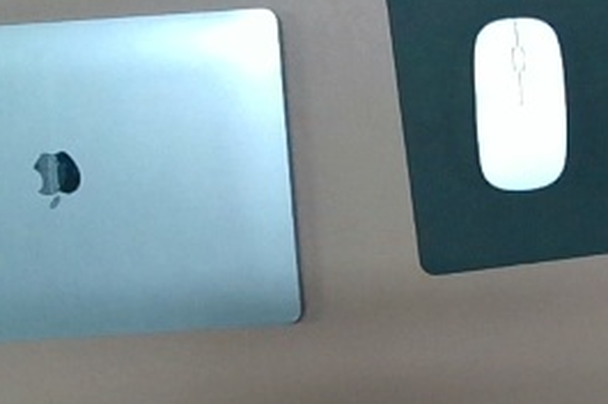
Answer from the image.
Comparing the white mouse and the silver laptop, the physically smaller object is the white mouse.
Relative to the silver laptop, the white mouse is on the right in the image.
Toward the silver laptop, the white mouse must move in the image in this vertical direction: down.
